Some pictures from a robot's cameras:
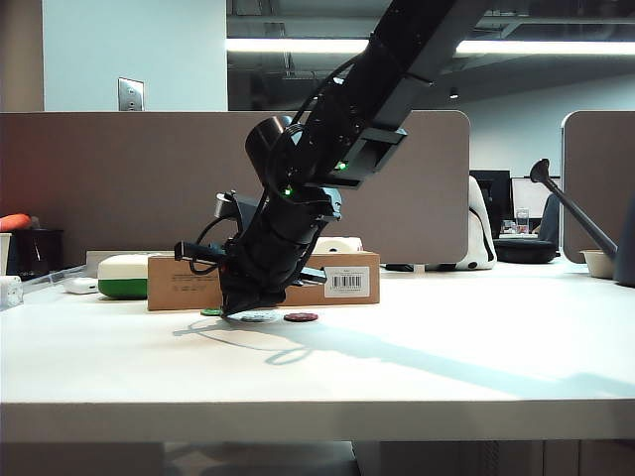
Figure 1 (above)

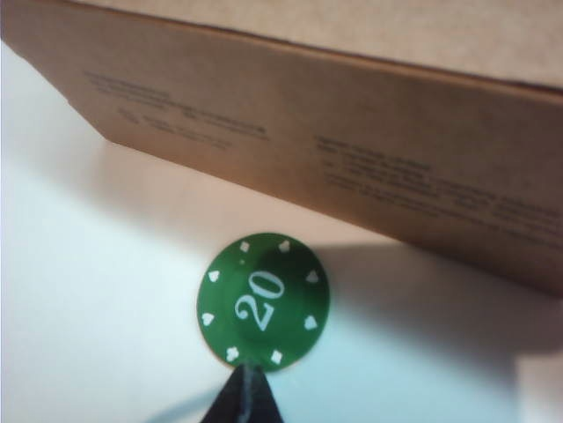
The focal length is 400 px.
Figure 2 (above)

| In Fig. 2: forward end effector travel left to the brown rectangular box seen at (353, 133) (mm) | 8 |
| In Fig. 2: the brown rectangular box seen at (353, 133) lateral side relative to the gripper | right |
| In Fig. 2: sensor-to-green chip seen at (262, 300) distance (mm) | 113 |
